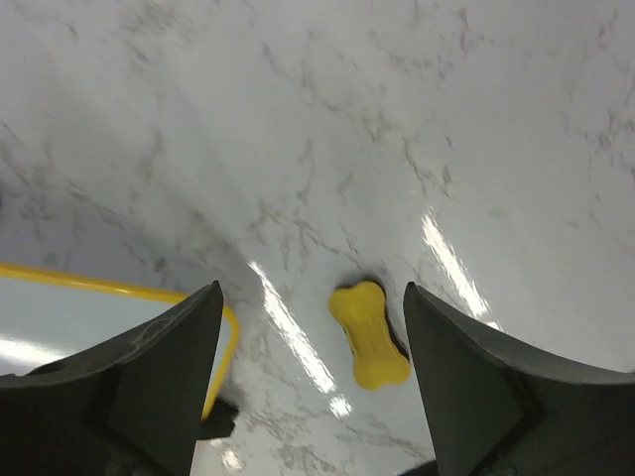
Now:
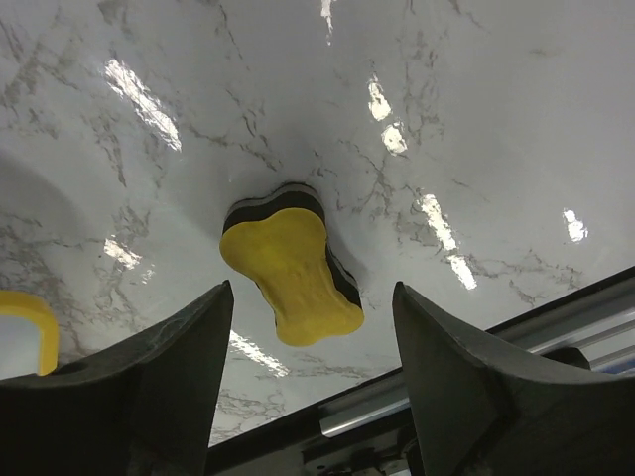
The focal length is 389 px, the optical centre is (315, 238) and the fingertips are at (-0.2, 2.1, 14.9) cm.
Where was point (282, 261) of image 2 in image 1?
[360, 316]
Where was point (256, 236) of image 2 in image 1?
[346, 298]
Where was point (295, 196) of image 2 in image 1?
[369, 281]
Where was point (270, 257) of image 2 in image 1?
[353, 312]
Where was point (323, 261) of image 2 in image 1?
[383, 318]
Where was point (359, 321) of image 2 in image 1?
[407, 372]
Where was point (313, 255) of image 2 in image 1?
[377, 312]
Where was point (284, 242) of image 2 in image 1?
[362, 303]
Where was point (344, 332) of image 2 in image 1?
[397, 381]
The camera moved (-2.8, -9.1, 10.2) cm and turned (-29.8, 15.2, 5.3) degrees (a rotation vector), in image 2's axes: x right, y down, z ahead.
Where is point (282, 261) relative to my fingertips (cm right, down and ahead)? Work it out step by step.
Same point in image 1: (360, 316)
Lens distortion: small
Without the rotation = (360, 316) rotated by (29.8, -15.2, -5.3) degrees = (251, 107)
Shift in y = 107 - 261 = -154 px
Pixels from centre = 107 - 238 = -131 px
Depth = (focal length · move down - pixels from centre · move ahead) / shift = (389 · (-9.1) - (-131) · 10.2) / (-154) = (-3539.9 - (-1336.2)) / (-154) = -2203.7 / (-154) = 14.3 cm
Right of the camera = (x - centre x) · depth / focal length = (282 - 315) · 14.3 / 389 = -1.2 cm
Down from the camera = (y - centre y) · depth / focal length = (261 - 238) · 14.3 / 389 = 0.8 cm
From the fingertips = (right, down, depth) - fingertips = (-1.2, 0.8, 14.3) - (-0.2, 2.1, 14.9) = (-1.0, -1.3, -0.6) cm
Between the fingers? maybe
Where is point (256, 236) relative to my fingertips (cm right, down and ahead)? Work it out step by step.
Same point in image 1: (346, 298)
Lens distortion: small
Without the rotation = (346, 298) rotated by (29.8, -15.2, -5.3) degrees = (234, 89)
Shift in y = 89 - 236 = -147 px
Pixels from centre = 89 - 238 = -149 px
Depth = (focal length · move down - pixels from centre · move ahead) / shift = (389 · (-9.1) - (-149) · 10.2) / (-147) = (-3539.9 - (-1519.8)) / (-147) = -2020.1 / (-147) = 13.7 cm
Right of the camera = (x - centre x) · depth / focal length = (256 - 315) · 13.7 / 389 = -2.1 cm
Down from the camera = (y - centre y) · depth / focal length = (236 - 238) · 13.7 / 389 = -0.1 cm
From the fingertips = (right, down, depth) - fingertips = (-2.1, -0.1, 13.7) - (-0.2, 2.1, 14.9) = (-1.9, -2.2, -1.2) cm
Between the fingers? no
